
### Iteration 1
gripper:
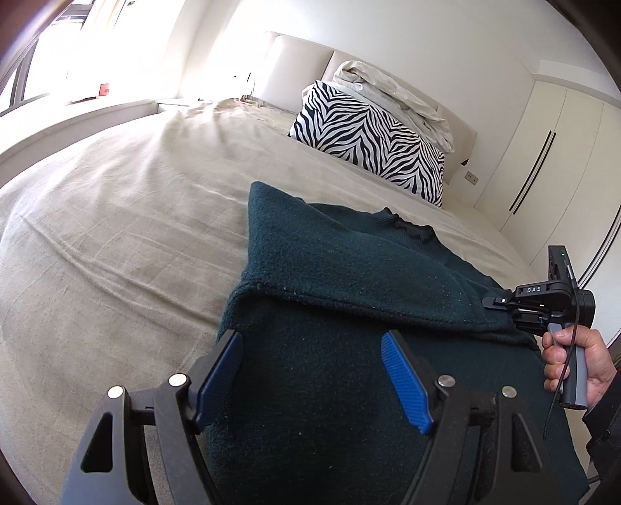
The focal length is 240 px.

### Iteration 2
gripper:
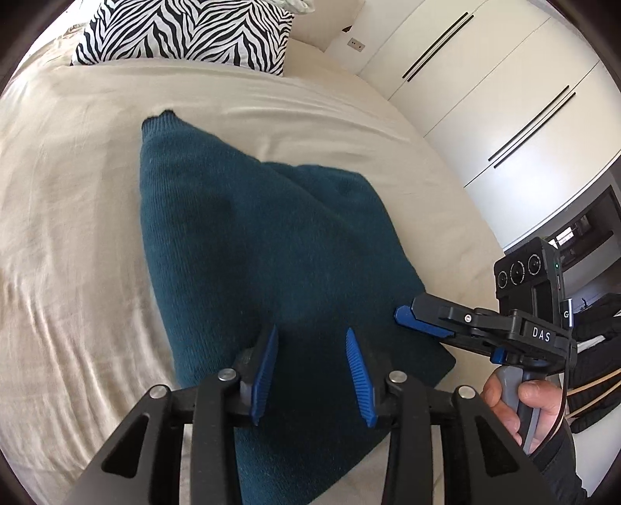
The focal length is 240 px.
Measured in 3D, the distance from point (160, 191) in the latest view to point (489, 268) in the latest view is 667 millimeters.
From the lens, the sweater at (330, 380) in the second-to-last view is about 130 millimeters away.
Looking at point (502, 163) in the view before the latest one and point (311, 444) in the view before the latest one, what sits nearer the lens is point (311, 444) in the view before the latest one.
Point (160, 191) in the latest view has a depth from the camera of 126 millimeters.
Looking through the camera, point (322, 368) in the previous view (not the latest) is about 134 millimeters away.
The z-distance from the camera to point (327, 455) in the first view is 94 millimeters.
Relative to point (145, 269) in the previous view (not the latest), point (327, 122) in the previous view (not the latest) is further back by 541 millimeters.
